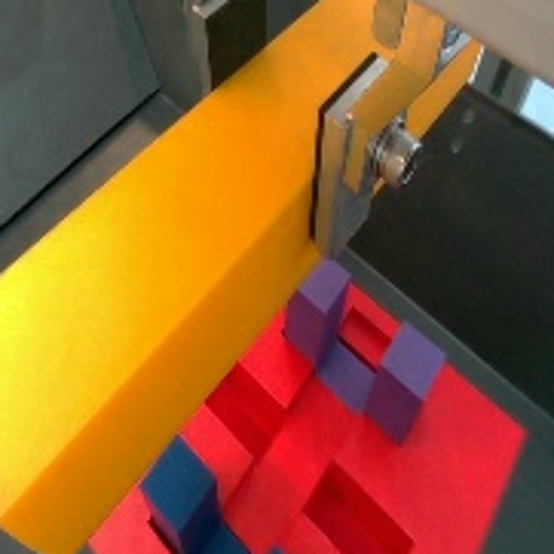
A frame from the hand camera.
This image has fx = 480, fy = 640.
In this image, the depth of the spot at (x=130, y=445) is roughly 0.11 m.
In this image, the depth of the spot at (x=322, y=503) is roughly 0.35 m.
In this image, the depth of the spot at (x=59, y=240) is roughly 0.11 m.
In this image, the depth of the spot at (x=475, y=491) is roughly 0.32 m.
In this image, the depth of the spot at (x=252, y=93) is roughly 0.14 m.
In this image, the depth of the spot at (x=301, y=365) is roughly 0.35 m.
